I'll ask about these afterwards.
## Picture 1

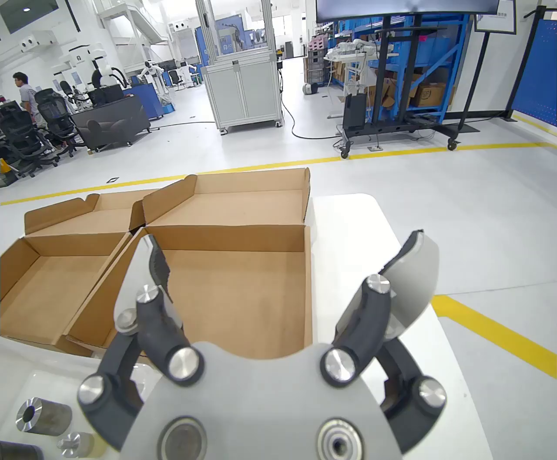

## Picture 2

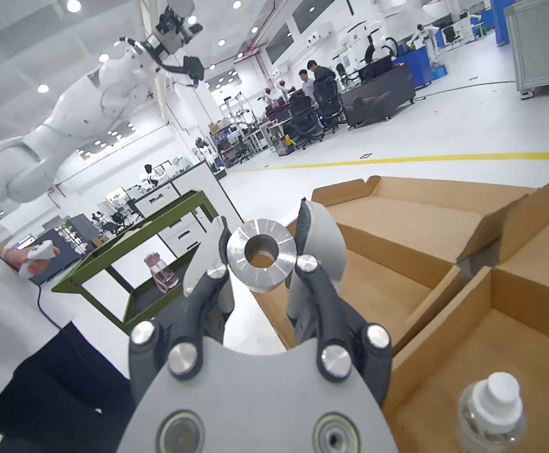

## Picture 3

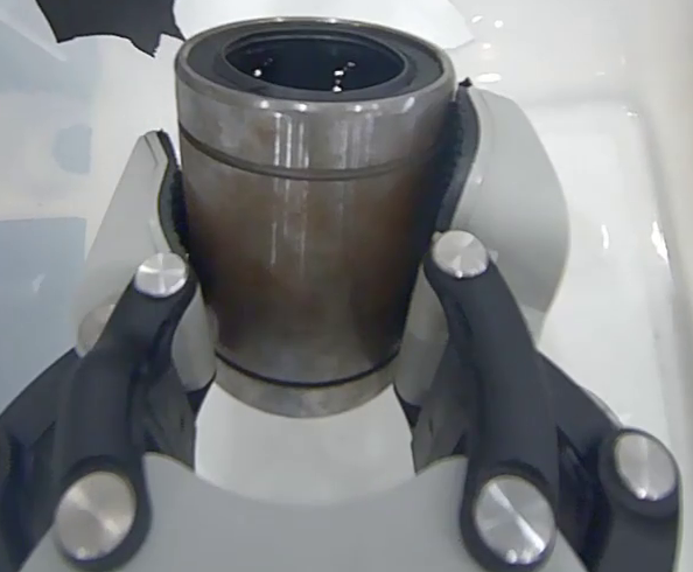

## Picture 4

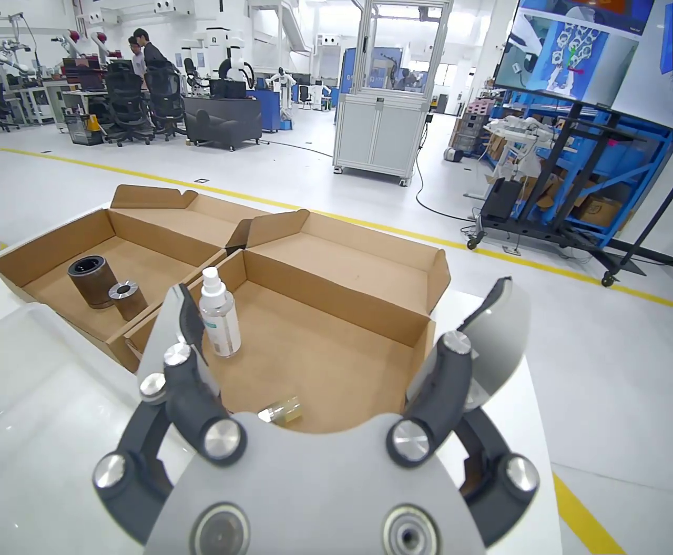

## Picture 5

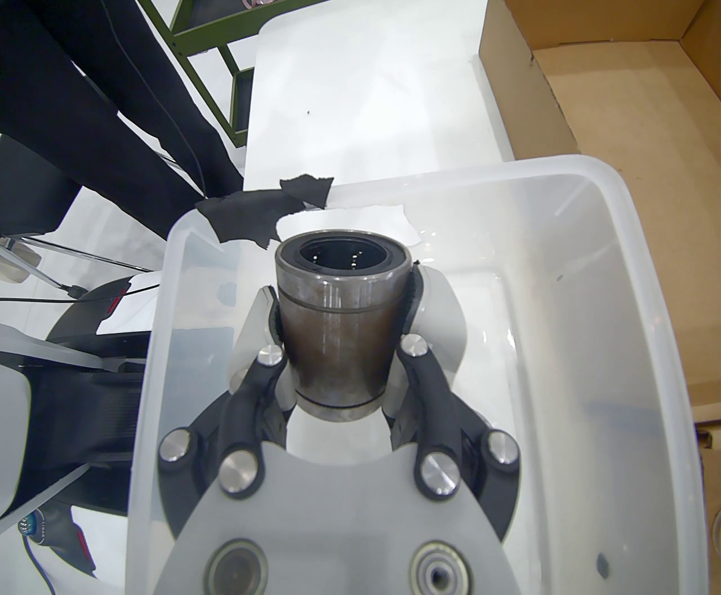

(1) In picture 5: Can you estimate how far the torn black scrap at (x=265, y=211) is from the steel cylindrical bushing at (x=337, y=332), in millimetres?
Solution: 66
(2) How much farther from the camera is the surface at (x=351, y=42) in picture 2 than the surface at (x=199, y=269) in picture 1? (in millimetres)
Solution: 2304
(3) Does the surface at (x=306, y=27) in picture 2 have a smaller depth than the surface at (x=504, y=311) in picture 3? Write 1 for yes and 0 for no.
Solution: 0
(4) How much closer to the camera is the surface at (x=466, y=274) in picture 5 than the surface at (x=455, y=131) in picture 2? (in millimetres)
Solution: 1276
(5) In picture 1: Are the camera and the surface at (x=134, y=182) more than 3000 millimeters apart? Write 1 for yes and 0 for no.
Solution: 0
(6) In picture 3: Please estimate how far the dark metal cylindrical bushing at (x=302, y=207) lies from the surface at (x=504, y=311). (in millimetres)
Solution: 34
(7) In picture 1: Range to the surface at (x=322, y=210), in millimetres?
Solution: 460
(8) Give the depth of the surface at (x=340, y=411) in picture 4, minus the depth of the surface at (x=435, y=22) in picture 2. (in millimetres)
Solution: -2863
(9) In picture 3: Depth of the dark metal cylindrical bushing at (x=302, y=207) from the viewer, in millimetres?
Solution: 90
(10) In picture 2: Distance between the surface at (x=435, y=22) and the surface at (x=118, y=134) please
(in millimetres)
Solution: 7669
